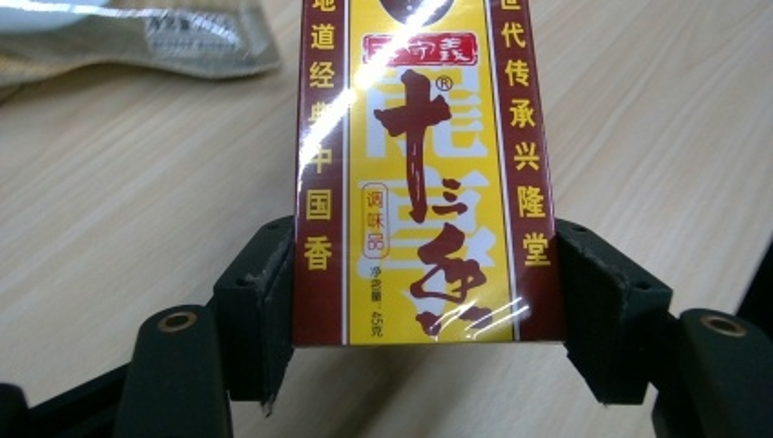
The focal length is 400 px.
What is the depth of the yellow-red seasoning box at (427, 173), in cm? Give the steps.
Physical span: about 5.2 cm
Edges: (298, 173), (547, 173)
Span in the image = 547 - 298 = 249 px
Depth = focal length * physical span / span in the image = 400 * 5.2 / 249 = 8.4 cm
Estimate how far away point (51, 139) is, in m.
0.151
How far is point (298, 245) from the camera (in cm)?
8.0
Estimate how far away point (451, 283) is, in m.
0.078
